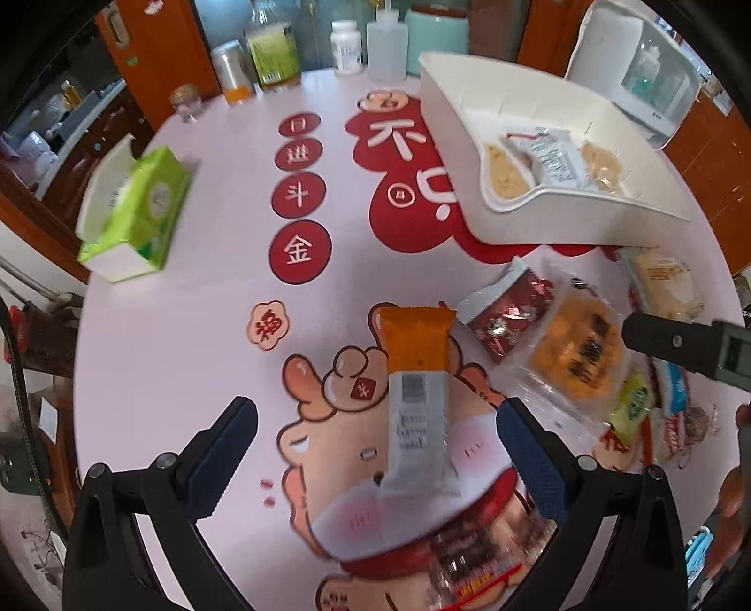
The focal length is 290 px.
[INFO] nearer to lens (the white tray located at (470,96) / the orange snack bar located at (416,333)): orange snack bar
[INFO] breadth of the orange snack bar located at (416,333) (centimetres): 4.2
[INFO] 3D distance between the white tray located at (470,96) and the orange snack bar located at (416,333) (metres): 0.329
